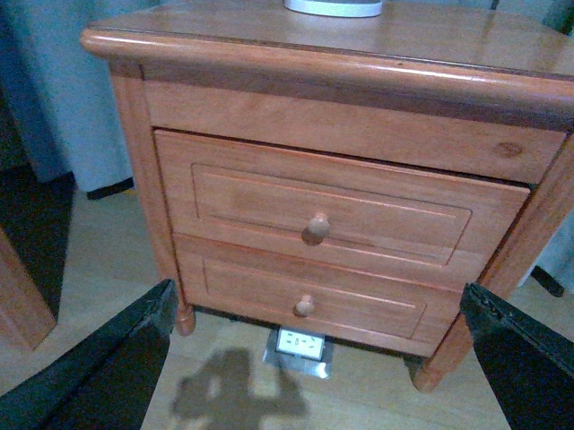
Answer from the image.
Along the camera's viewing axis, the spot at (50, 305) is 26.3 in out.
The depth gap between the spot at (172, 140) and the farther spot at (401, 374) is 9.1 in.
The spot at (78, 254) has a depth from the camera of 30.6 in.
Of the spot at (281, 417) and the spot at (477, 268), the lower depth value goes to the spot at (477, 268).
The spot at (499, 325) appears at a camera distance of 3.4 in.
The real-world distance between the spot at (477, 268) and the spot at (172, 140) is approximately 13.9 in.
